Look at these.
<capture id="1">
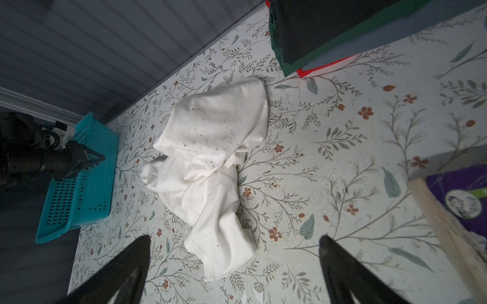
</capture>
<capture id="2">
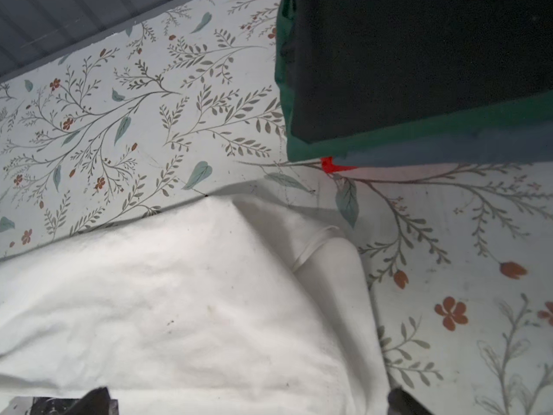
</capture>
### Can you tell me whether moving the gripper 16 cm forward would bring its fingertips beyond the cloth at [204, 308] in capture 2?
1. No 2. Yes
2. Yes

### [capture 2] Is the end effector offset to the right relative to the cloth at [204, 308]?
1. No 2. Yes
2. Yes

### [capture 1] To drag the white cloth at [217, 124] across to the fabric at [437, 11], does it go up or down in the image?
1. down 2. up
2. up

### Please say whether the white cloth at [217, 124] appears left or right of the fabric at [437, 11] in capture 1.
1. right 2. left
2. left

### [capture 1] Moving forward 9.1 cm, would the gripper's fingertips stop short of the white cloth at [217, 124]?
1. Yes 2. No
1. Yes

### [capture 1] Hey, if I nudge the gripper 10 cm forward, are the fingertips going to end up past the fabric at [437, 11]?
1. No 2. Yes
1. No

